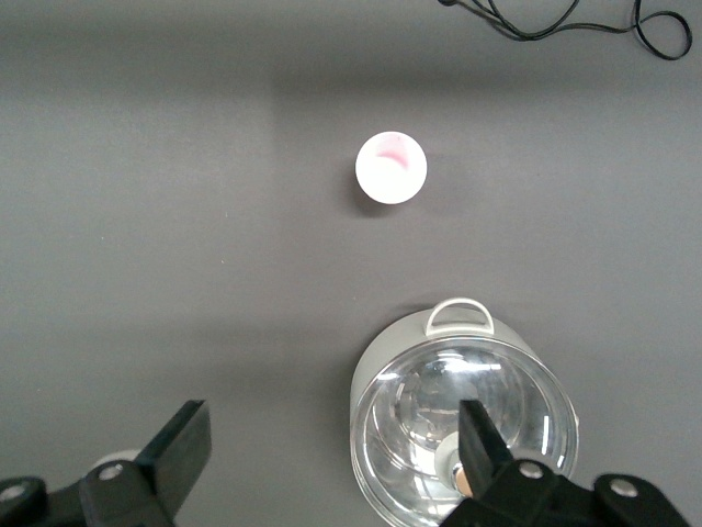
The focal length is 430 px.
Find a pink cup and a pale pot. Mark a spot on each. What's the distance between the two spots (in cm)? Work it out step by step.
Pink cup: at (392, 167), depth: about 53.8 cm
Pale pot: at (378, 363), depth: about 47.0 cm
Gap in the image plane: about 23.4 cm
Depth gap = 53.8 - 47.0 = 6.8 cm
Straight-line distance = sqrt(gap in the image plane^2 + depth gap^2) = sqrt(23.4^2 + 6.8^2) = 24.4 cm
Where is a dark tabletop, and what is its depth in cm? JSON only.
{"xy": [166, 220], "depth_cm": 56.0}
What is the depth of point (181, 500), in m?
0.130
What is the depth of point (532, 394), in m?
0.493
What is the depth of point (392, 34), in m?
0.523
